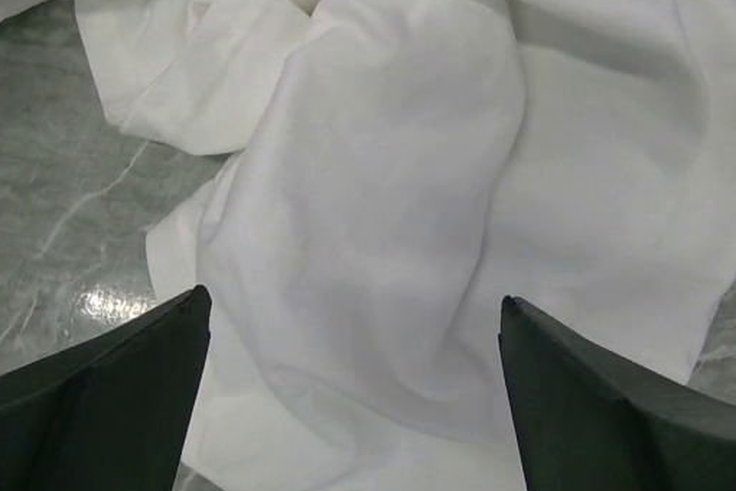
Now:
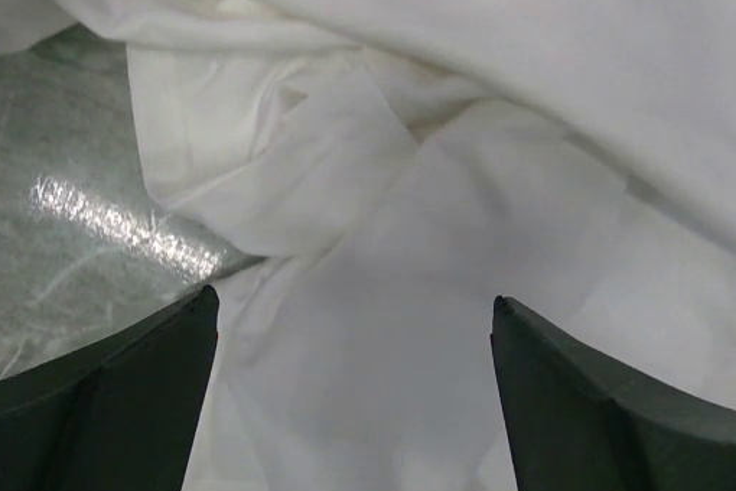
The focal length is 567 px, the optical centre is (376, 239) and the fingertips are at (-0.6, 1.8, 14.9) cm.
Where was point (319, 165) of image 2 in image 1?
[235, 58]
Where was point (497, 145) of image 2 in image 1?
out of view
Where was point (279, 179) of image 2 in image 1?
[204, 80]
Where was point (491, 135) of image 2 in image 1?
out of view
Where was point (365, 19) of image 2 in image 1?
out of view
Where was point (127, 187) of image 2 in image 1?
[99, 136]
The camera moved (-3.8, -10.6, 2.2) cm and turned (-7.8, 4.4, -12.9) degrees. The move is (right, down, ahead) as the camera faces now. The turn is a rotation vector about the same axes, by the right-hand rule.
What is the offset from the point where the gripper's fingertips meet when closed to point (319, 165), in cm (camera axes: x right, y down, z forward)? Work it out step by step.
In image 1: (235, 58)
Lens distortion: small
Without the rotation = (235, 58) rotated by (7.8, -4.4, 12.9) degrees = (235, -71)
Disparity in y = -71 - 165 = -236 px
Pixels from centre = -71 - 239 = -310 px
Depth = (focal length * move down - pixels from centre * move ahead) / disparity = (567 * (-10.6) - (-310) * 2.2) / (-236) = (-6010.2 - (-682)) / (-236) = -5328.2 / (-236) = 22.6 cm
Right of the camera = (x - centre x) * depth / focal length = (319 - 376) * 22.6 / 567 = -2.3 cm
Down from the camera = (y - centre y) * depth / focal length = (165 - 239) * 22.6 / 567 = -2.9 cm
Offset = (right, down, depth) - fingertips = (-2.3, -2.9, 22.6) - (-0.6, 1.8, 14.9) = (-1.7, -4.7, 7.7) cm
Would closing now pinch that exact spot? no
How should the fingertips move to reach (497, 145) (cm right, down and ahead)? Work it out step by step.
In image 1: out of view, so can't triangulate
Depth ~ 21.1 cm
Right of the camera = (x - centre x) * depth / focal length = (497 - 376) * 21.1 / 567 = 4.5 cm
Down from the camera = (y - centre y) * depth / focal length = (145 - 239) * 21.1 / 567 = -3.5 cm
Offset = (right, down, depth) - fingertips = (4.5, -3.5, 21.1) - (-0.6, 1.8, 14.9) = (5.1, -5.3, 6.2) cm
Would closing now pinch that exact spot? no
